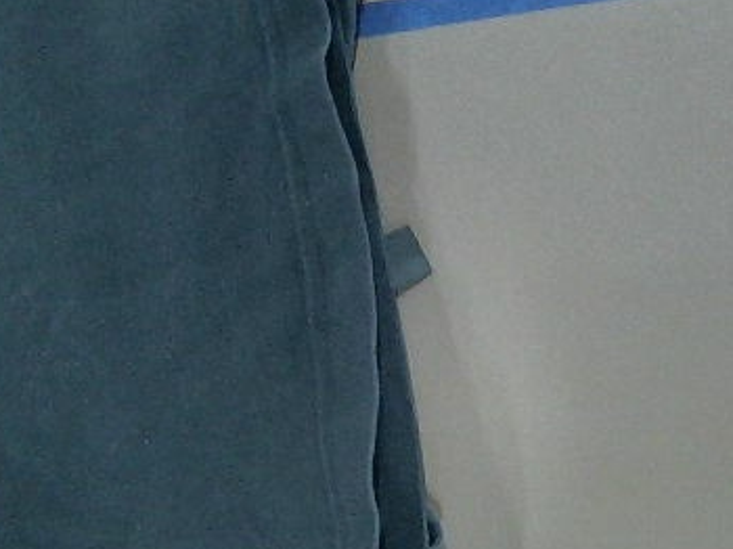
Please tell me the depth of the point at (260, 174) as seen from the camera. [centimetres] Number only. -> 30
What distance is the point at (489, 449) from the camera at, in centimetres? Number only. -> 28
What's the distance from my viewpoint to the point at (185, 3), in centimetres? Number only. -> 31
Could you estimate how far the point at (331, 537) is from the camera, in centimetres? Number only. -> 29
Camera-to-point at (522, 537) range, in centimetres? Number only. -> 28
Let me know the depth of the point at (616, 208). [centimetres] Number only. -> 27
